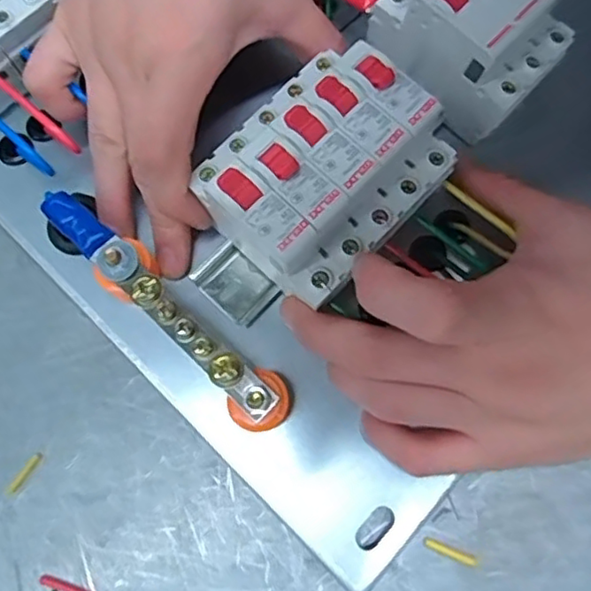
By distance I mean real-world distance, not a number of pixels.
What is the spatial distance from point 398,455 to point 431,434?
1.6 centimetres

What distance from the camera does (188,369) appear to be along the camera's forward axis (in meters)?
0.295

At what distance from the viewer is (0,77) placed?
29.0cm

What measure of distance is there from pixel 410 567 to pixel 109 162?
0.724ft

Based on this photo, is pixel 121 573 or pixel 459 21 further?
pixel 121 573

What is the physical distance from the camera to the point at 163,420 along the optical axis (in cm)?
29.9

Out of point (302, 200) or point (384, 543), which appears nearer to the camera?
point (302, 200)

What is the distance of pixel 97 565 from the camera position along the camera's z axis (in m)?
0.284

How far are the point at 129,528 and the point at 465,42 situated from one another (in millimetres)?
255

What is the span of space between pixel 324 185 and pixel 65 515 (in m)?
0.189

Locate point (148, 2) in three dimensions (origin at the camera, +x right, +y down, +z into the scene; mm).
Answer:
(-59, -118, 241)

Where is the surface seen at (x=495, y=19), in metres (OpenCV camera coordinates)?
(0.082, -0.114, 0.248)

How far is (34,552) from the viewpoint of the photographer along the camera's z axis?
28.7cm

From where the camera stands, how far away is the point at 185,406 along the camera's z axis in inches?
11.69

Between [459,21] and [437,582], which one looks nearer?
[459,21]

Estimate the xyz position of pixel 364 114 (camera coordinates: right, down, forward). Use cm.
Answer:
(2.7, -7.1, 23.9)

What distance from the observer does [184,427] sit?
297 millimetres

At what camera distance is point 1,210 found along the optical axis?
303mm

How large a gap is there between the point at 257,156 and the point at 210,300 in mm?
83

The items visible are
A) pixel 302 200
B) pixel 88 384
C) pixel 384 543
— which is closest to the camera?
pixel 302 200

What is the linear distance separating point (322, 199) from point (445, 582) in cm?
17.4

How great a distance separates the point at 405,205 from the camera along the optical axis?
0.839ft

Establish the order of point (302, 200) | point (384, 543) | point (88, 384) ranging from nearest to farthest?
point (302, 200), point (384, 543), point (88, 384)
